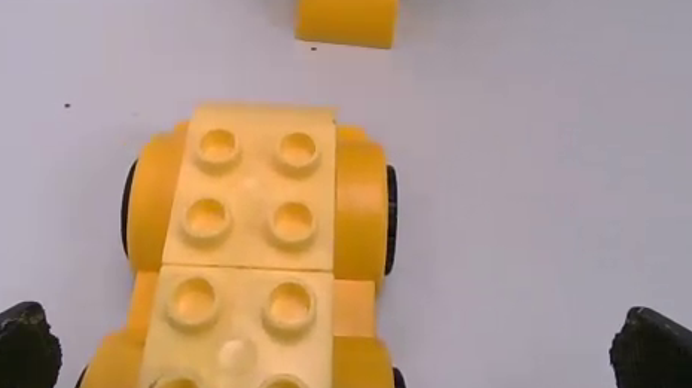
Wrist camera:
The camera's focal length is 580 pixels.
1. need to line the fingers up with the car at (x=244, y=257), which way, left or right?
Left
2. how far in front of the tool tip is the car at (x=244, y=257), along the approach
0.016 m
